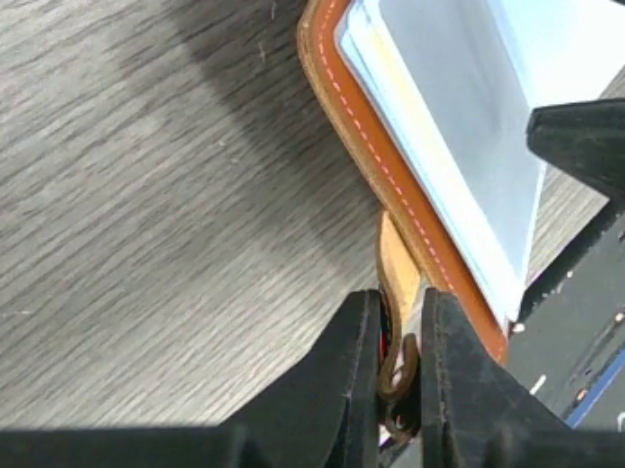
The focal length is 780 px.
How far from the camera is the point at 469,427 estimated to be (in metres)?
0.08

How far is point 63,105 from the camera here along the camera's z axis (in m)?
0.15

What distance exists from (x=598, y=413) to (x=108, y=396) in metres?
0.21

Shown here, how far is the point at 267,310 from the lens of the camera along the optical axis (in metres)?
0.19

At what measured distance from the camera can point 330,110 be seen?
142 millimetres

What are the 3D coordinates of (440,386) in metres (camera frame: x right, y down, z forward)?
(0.016, 0.018, 0.093)

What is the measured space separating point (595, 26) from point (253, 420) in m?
0.20

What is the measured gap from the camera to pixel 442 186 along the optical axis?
163 mm

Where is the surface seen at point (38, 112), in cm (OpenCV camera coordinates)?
(-4.8, -2.2, 14.4)

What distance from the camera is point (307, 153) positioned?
18.4 cm

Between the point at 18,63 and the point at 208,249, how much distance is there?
5.4 centimetres

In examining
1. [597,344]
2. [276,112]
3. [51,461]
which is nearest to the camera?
[51,461]

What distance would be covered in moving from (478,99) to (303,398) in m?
0.12

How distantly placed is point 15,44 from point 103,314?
54 millimetres

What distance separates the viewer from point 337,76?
13.9 centimetres

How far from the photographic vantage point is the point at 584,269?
275 mm

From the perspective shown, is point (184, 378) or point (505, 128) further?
point (505, 128)

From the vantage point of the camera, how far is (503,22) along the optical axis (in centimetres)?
20.4

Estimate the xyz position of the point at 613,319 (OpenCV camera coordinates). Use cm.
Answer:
(11.9, 3.4, 29.7)

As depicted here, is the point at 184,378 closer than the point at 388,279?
No

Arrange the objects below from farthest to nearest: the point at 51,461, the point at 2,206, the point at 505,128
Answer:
the point at 505,128 → the point at 2,206 → the point at 51,461

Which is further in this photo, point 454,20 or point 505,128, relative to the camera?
point 505,128

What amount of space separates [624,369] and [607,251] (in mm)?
57
